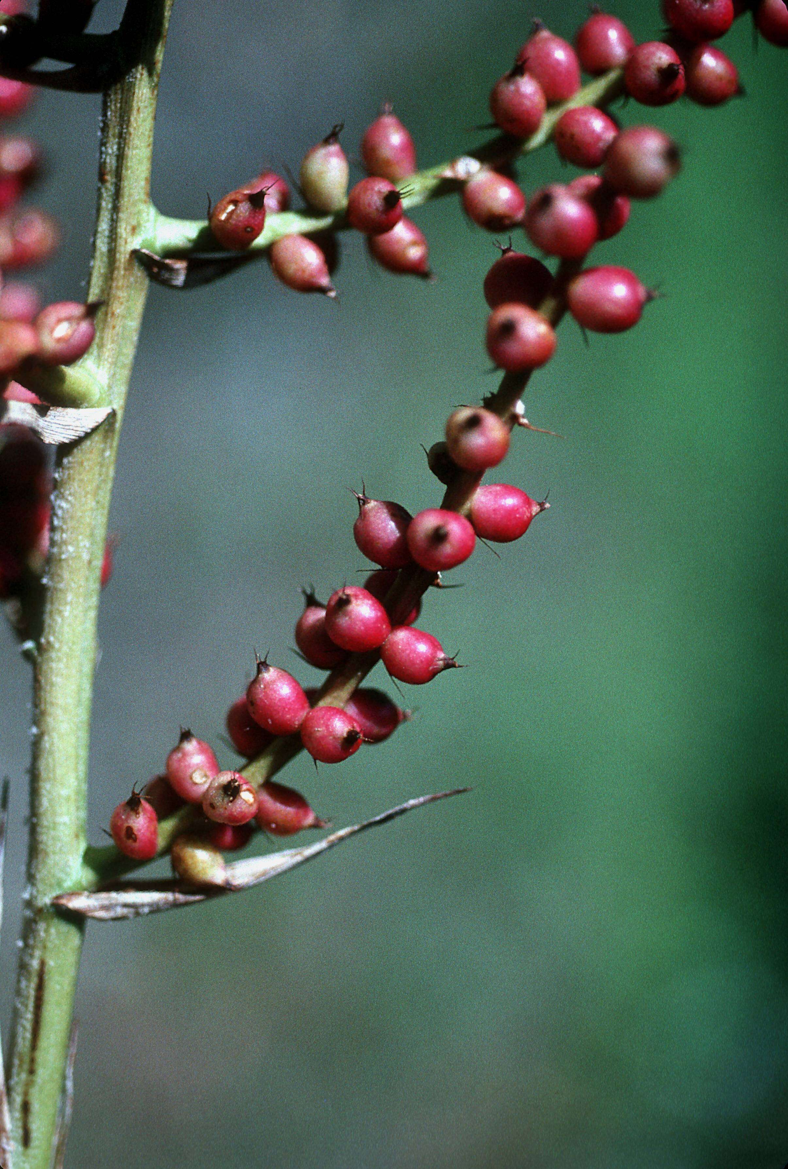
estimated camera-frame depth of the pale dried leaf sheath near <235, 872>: 110 mm
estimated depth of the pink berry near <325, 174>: 108 mm
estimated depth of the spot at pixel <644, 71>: 97 mm
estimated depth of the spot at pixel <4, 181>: 129 mm
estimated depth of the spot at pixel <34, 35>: 105 mm
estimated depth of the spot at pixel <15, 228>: 129 mm
